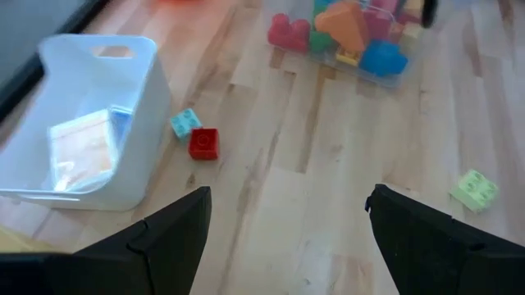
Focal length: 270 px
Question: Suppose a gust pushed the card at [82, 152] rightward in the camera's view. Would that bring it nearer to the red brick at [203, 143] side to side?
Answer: Yes.

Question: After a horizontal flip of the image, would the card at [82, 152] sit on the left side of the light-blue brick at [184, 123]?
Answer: No.

